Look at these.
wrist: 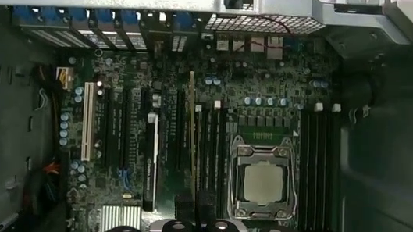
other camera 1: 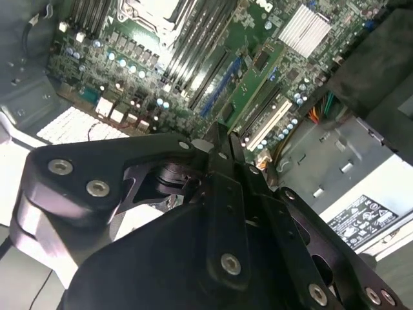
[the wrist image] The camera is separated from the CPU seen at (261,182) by 34.5 centimetres.
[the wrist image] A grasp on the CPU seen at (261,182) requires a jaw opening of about 4.3 centimetres.
